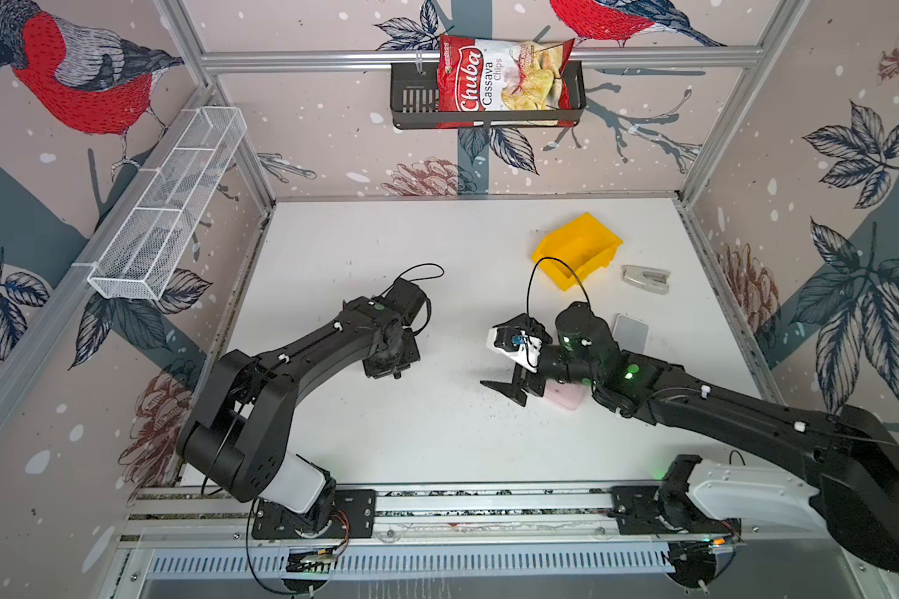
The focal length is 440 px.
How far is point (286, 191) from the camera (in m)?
1.250
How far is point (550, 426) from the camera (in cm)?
84.8
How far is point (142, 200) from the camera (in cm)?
73.8
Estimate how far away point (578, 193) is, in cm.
127.9
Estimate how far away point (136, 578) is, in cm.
69.7
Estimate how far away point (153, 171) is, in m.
0.777
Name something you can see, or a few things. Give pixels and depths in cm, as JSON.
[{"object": "white wire mesh shelf", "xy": [140, 262], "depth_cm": 70.9}]
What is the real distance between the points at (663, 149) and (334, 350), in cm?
100.7
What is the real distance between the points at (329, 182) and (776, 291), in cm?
111.4
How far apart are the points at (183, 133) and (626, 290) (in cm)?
101.1
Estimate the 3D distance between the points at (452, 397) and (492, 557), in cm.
26.9
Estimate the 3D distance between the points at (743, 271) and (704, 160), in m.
0.307
